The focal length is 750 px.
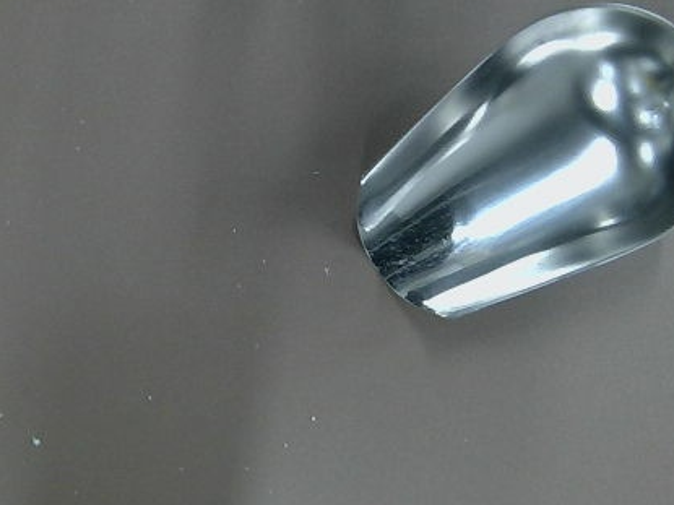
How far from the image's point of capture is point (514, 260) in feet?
0.997

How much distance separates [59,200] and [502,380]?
0.204 m

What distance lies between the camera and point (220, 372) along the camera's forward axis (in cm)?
31.8

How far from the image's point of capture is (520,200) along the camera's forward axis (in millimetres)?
304

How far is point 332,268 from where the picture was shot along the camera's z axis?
1.055ft

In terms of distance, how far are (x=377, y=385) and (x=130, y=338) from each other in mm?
106

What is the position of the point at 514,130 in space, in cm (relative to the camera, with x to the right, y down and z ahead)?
(7.1, -4.9, 30.1)

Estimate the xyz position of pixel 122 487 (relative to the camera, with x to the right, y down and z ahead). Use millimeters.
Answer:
(-90, 98, 314)

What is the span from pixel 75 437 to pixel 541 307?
20.4 centimetres

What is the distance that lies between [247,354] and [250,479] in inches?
2.04

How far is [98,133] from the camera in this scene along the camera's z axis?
322mm

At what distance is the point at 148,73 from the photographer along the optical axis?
0.324 metres

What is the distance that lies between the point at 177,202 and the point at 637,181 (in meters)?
0.189

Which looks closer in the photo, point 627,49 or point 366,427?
point 627,49

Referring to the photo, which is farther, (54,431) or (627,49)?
(54,431)

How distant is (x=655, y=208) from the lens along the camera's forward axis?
11.74 inches

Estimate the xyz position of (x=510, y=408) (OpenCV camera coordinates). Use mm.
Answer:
(73, 65, 321)

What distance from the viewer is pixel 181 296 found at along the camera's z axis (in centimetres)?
31.9

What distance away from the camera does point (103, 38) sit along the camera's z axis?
324 mm

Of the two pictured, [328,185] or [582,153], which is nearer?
[582,153]

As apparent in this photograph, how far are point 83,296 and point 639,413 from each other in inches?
9.43
